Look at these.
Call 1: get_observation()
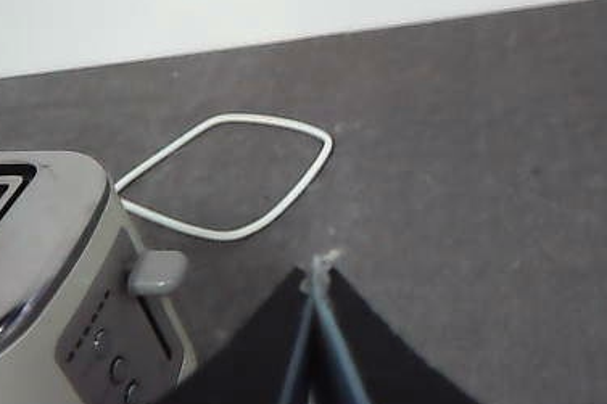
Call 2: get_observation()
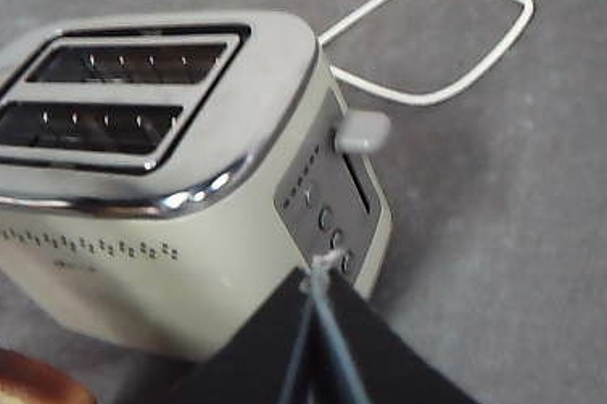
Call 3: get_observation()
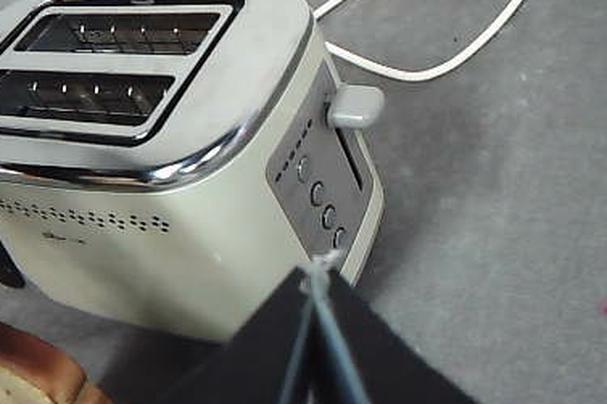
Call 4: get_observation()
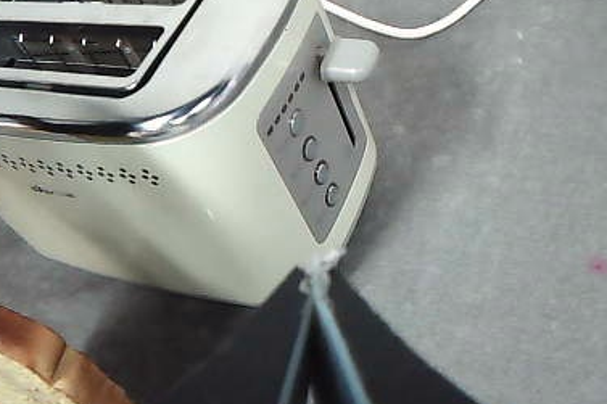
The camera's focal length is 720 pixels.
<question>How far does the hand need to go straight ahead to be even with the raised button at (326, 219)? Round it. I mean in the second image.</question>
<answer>24 centimetres.</answer>
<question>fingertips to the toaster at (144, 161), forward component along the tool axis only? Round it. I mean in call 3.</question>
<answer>19 centimetres.</answer>
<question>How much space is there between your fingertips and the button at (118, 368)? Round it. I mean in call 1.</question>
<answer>27 centimetres.</answer>
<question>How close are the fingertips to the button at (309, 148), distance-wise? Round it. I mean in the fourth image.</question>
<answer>25 centimetres.</answer>
